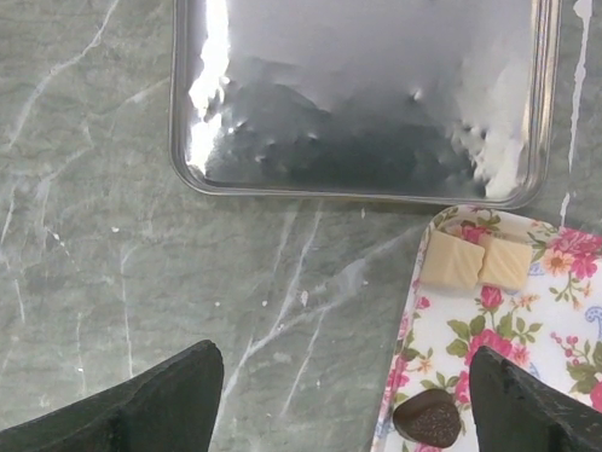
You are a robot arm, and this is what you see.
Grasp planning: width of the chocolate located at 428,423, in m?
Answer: 0.031 m, roughly.
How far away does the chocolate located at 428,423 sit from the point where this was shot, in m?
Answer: Maybe 0.265 m.
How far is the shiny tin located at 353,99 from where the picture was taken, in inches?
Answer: It's roughly 10.1 in from the lens.
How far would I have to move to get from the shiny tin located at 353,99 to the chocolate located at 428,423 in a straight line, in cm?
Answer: I get 16.6 cm.
